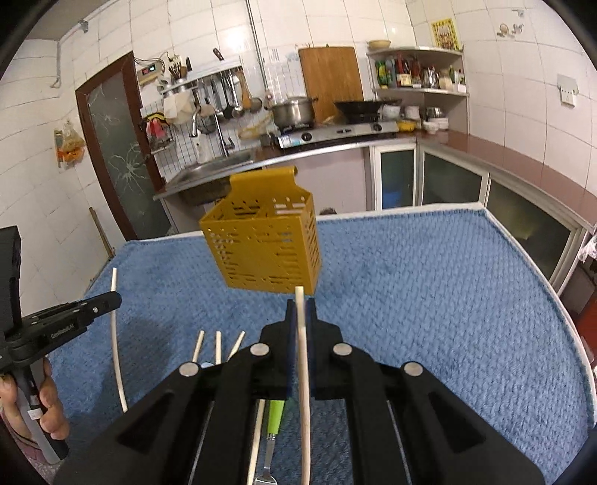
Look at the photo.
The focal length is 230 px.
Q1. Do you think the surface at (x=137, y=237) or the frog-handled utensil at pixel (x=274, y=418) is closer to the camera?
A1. the frog-handled utensil at pixel (x=274, y=418)

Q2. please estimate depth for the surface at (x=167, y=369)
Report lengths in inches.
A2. about 9.9 inches

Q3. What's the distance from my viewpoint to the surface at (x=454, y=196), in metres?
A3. about 1.005 metres

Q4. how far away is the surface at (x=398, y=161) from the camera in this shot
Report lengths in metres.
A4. about 1.203 metres

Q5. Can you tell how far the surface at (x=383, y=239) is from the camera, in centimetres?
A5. about 41.5 centimetres

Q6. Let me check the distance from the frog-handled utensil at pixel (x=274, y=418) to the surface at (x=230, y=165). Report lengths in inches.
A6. about 48.2 inches

